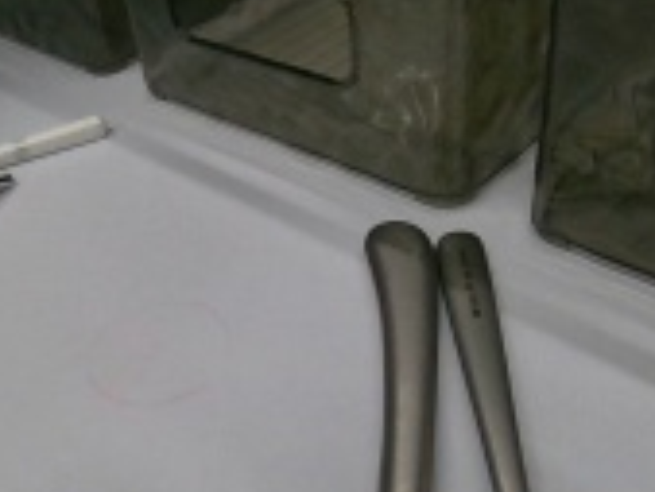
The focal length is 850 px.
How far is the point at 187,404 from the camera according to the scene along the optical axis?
20.6 cm

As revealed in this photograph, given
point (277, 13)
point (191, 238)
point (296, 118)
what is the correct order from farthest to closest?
point (277, 13)
point (296, 118)
point (191, 238)

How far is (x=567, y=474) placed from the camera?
0.18 meters

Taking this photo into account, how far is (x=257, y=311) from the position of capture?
23.1cm

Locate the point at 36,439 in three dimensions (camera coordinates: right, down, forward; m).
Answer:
(-0.073, 0.048, 0.200)

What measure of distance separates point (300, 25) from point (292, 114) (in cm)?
8.3

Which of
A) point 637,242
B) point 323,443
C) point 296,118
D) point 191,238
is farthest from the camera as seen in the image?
point 296,118

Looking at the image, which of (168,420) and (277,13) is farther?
(277,13)

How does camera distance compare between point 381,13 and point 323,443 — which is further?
point 381,13

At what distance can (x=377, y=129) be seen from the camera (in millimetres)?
260

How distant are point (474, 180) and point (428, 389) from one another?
3.20 inches

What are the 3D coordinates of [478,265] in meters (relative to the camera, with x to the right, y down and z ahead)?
(0.039, 0.006, 0.233)

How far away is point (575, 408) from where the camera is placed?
0.644ft

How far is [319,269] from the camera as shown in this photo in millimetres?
243

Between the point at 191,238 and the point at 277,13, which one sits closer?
the point at 191,238

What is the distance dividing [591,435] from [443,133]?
0.313 feet

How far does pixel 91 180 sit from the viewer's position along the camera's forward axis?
29.3cm

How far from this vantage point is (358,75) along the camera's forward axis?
9.95 inches

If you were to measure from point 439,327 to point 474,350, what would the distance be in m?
0.01

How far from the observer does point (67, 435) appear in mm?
201

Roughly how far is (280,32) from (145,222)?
11.4cm

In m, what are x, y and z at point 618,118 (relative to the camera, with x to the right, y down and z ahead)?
(0.067, -0.029, 0.210)

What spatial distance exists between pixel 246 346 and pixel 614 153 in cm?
10.2
